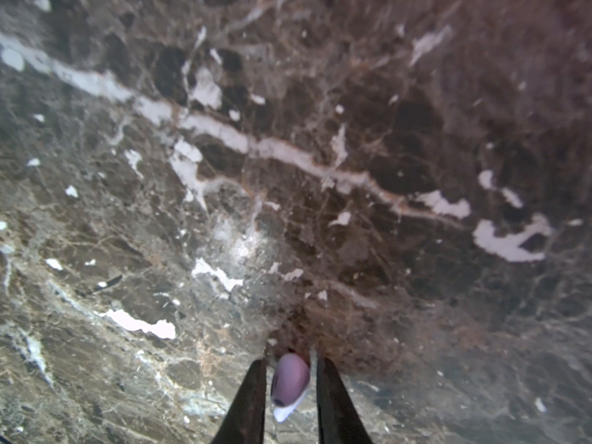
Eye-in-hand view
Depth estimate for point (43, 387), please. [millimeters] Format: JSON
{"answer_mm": 124}
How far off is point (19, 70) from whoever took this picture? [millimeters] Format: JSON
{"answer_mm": 81}
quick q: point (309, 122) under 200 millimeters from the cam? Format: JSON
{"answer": true}
